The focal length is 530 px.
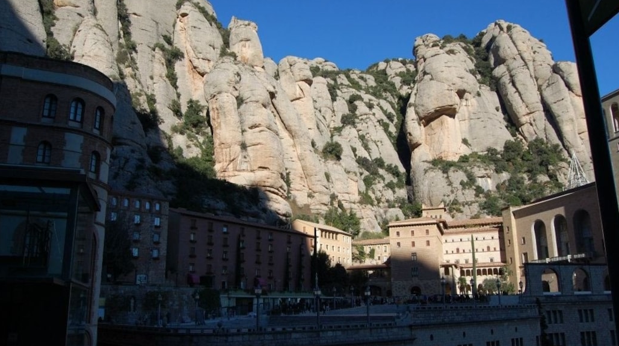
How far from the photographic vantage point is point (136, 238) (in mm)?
54350

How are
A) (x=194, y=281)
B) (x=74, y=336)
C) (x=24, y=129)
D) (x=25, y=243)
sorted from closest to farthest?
(x=25, y=243) < (x=74, y=336) < (x=24, y=129) < (x=194, y=281)

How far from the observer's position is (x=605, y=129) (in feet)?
13.6

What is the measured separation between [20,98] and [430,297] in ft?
130

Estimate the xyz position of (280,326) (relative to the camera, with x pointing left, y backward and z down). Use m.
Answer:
(1.96, -35.27, 10.20)

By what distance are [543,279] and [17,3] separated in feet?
266

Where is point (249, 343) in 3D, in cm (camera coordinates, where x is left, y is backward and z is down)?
(343, -3052, 983)

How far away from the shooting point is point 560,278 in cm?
5341

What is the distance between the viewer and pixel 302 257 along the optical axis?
72.8 m

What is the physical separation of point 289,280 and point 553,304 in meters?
32.2

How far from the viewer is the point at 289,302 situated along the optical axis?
194 ft

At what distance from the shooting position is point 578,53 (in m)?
4.44

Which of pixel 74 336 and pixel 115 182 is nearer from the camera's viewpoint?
pixel 74 336

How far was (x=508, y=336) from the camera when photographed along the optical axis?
149ft

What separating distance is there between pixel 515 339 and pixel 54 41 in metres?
67.3

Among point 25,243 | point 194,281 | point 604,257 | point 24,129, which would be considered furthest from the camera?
point 604,257

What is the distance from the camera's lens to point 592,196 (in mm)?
69940

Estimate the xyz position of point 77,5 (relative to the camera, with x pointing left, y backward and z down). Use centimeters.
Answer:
(3476, -7922, -2508)

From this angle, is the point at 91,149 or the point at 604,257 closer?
the point at 91,149

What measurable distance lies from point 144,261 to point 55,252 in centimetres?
3629

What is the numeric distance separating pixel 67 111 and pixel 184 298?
25.3 meters

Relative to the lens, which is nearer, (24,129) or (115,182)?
(24,129)

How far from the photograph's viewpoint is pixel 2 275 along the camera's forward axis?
60.7 feet
